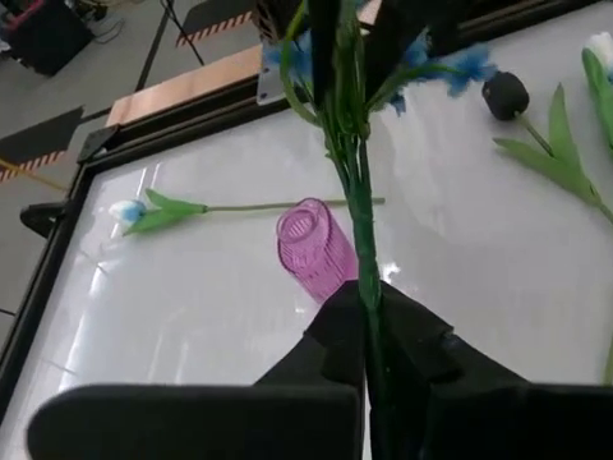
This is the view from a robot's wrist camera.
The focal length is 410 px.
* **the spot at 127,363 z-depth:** 40 cm
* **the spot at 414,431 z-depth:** 7 cm
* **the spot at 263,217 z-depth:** 43 cm
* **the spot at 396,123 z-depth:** 43 cm
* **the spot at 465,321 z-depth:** 29 cm
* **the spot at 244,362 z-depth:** 35 cm
